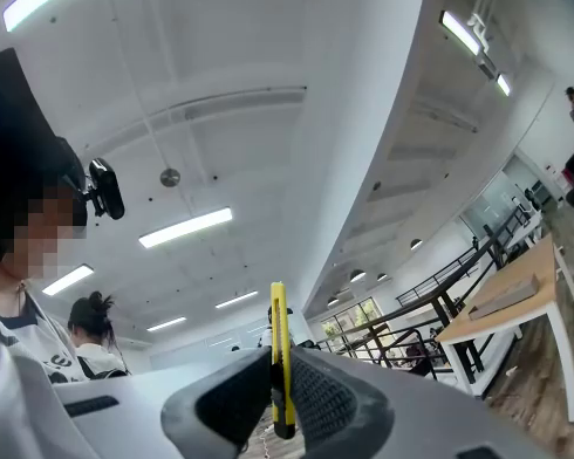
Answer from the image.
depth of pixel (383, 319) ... 1.90 m
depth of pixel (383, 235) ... 6.84 m
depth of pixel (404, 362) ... 6.12 m
